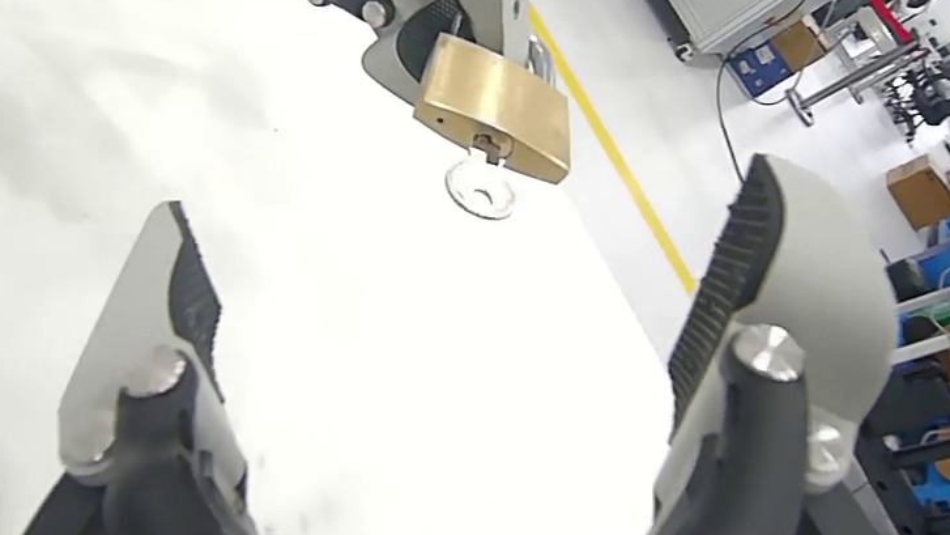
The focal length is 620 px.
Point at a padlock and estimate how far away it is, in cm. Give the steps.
Location: (497, 120)
Endpoints: (424, 75), (570, 142)
Size in the image = √((570 − 424)² + (142 − 75)²) = 161 px
Physical size ≈ 4.6 cm
Depth = focal length × physical size / size in the image = 620 × 4.6 / 161 = 17.7 cm
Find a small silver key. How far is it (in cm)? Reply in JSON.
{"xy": [485, 187], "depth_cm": 47.8}
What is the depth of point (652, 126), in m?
2.58
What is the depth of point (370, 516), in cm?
30.7
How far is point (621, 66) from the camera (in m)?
2.64
